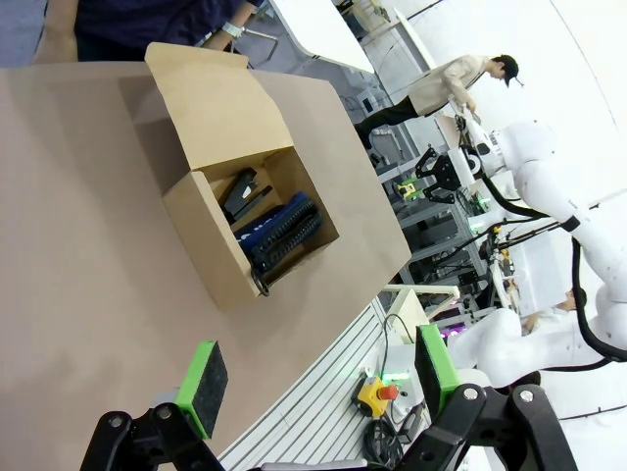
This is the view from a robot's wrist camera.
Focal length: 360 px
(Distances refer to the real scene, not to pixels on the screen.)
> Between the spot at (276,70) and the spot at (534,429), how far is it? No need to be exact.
They're about 2541 millimeters apart.
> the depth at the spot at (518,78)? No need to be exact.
Approximately 3101 millimeters.
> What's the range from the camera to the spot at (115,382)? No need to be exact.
Roughly 341 millimeters from the viewpoint.
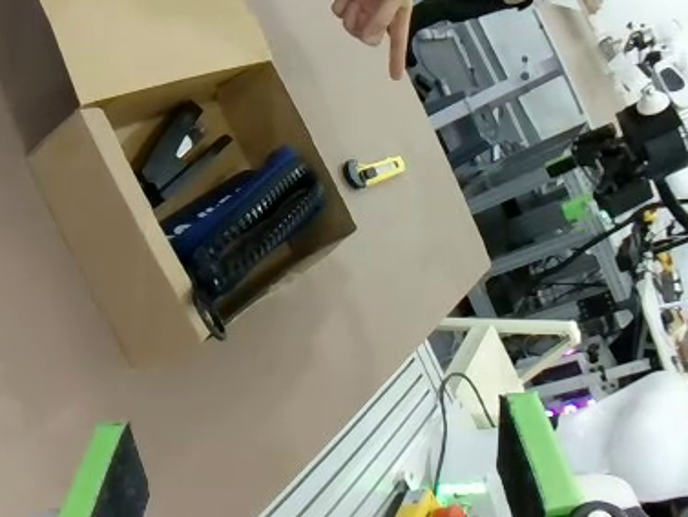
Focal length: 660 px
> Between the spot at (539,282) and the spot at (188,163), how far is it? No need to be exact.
They're about 2307 millimeters apart.
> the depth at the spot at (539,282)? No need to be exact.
Approximately 2665 millimeters.
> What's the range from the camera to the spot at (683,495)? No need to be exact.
Roughly 764 millimeters from the viewpoint.
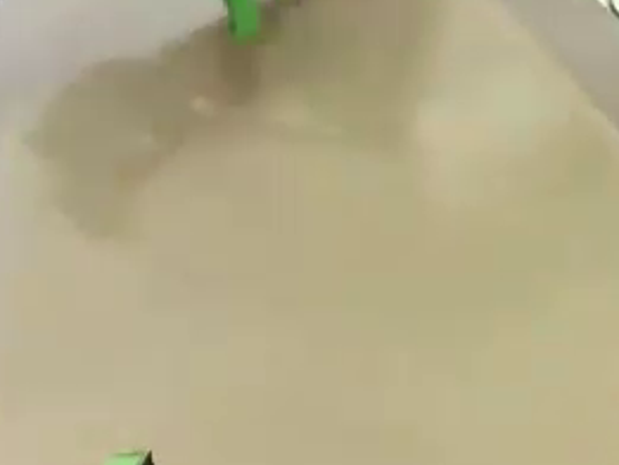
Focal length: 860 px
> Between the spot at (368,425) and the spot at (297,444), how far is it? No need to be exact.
They're about 16 millimeters apart.
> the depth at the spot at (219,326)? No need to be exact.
Approximately 215 millimeters.
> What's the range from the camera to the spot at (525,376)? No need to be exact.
Roughly 185 millimeters from the viewpoint.
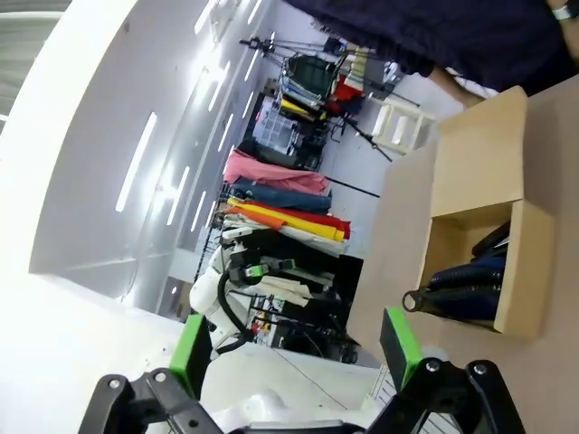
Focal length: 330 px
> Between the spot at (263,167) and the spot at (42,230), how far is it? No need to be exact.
They're about 1596 millimeters apart.
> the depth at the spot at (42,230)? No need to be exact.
Approximately 1763 millimeters.
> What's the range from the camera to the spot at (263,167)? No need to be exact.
Roughly 2153 millimeters from the viewpoint.
